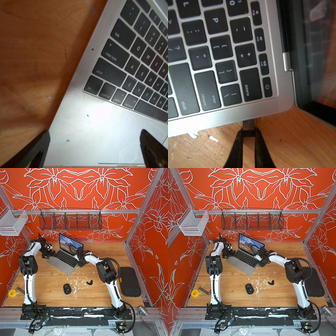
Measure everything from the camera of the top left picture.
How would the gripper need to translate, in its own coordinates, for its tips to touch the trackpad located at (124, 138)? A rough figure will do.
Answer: right: 5 centimetres, down: 5 centimetres, forward: 3 centimetres
